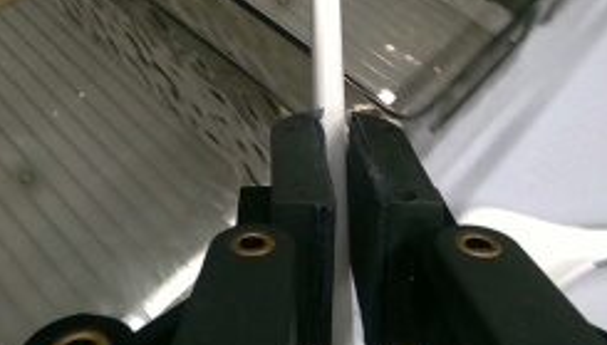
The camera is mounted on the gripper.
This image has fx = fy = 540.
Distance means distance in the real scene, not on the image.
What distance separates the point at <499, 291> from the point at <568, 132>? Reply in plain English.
About 0.264 m apart.
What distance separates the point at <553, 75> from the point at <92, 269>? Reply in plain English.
About 0.271 m apart.
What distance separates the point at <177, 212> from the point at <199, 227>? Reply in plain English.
About 0.013 m apart.
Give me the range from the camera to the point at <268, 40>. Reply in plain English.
That's 0.223 m.
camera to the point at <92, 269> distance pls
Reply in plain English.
Looks like 0.235 m.
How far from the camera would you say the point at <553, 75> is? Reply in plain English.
Approximately 0.317 m.
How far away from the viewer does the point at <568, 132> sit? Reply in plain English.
0.297 m from the camera.
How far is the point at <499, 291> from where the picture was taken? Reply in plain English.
Approximately 0.065 m.
